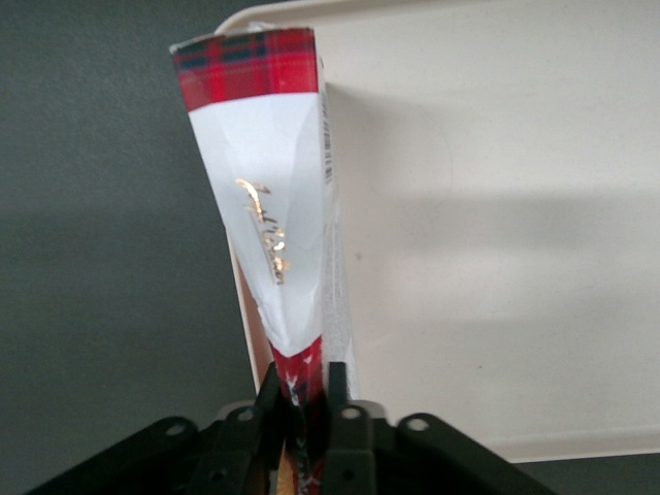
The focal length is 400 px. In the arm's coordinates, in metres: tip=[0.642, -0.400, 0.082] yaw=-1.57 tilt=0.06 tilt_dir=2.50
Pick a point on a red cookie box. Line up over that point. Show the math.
Red cookie box: pixel (271, 216)
Spot straight below the gripper: (303, 380)
Offset right in the picture ≈ -0.003 m
Offset up in the picture ≈ 0.072 m
Picture right, in the arm's axes = (cos(yaw), sin(yaw)) = (cos(-1.57), sin(-1.57)) = (0.001, -1.000)
Picture up, in the arm's axes = (-sin(yaw), cos(yaw)) = (1.000, 0.001)
Move = offset right * picture right + offset up * picture up = -0.003 * (0.001, -1.000) + 0.072 * (1.000, 0.001) = (0.072, 0.003) m
Goal = tip + move = (0.642, -0.400) + (0.072, 0.003) = (0.714, -0.397) m
Distance to move = sqrt(0.072^2 + 0.003^2) = 0.072 m
Lined up to begin with (within 0.02 m)? 0.072 >= 0.02, so no
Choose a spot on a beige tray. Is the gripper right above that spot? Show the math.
Beige tray: pixel (495, 207)
Spot straight below the gripper: (303, 380)
Offset right in the picture ≈ 0.098 m
Offset up in the picture ≈ 0.063 m
Picture right, in the arm's axes = (cos(yaw), sin(yaw)) = (cos(-1.57), sin(-1.57)) = (0.001, -1.000)
Picture up, in the arm's axes = (-sin(yaw), cos(yaw)) = (1.000, 0.001)
Move = offset right * picture right + offset up * picture up = 0.098 * (0.001, -1.000) + 0.063 * (1.000, 0.001) = (0.063, -0.098) m
Goal = tip + move = (0.642, -0.400) + (0.063, -0.098) = (0.705, -0.498) m
Distance to move = sqrt(0.063^2 + (-0.098)^2) = 0.117 m
Lined up (within 0.02 m)? 0.117 >= 0.02, so no
